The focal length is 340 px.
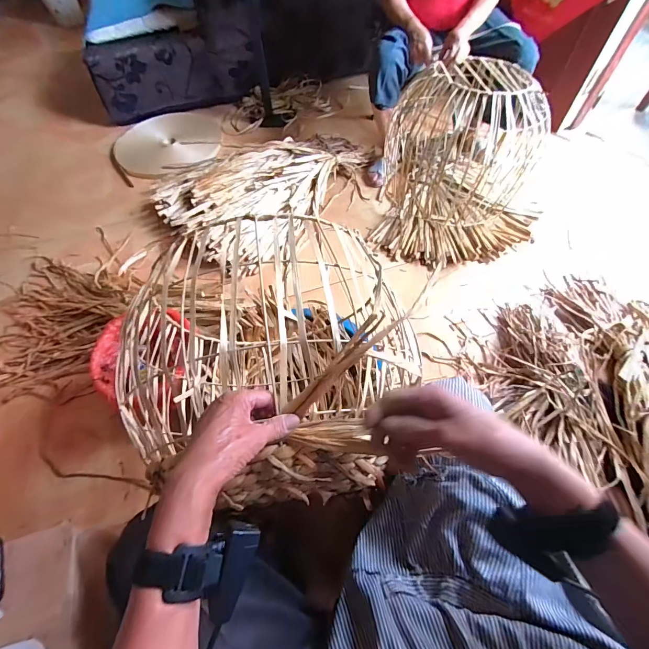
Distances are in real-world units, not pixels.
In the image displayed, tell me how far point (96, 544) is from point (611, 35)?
2128 millimetres

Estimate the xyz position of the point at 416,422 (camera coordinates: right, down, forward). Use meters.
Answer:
(0.093, 0.099, 0.340)

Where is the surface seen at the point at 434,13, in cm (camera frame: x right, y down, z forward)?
(37.9, -106.8, 115.4)

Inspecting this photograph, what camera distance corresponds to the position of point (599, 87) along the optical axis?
141.7 cm

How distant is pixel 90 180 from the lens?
4.662 ft

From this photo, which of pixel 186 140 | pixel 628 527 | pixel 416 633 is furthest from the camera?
pixel 186 140

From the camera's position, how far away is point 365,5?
5.252ft

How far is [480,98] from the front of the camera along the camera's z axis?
984 millimetres

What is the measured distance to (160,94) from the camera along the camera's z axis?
1596mm

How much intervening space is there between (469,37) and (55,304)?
162.5cm

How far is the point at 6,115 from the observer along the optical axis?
1546 millimetres

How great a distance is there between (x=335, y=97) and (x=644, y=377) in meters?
1.86

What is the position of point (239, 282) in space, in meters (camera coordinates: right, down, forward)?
(-0.291, -0.143, 1.156)

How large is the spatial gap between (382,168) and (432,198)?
252 millimetres

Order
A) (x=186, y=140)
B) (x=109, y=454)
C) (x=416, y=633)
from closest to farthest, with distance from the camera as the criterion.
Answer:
(x=416, y=633) → (x=109, y=454) → (x=186, y=140)

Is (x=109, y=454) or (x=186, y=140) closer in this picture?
(x=109, y=454)

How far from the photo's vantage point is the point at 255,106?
169.3 centimetres

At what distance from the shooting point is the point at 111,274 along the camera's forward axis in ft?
3.86

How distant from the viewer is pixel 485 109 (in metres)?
0.97

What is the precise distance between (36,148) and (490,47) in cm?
182.9

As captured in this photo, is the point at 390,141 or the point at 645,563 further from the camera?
the point at 390,141

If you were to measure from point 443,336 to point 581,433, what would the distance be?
1.373 ft

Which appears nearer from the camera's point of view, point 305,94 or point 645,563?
point 645,563
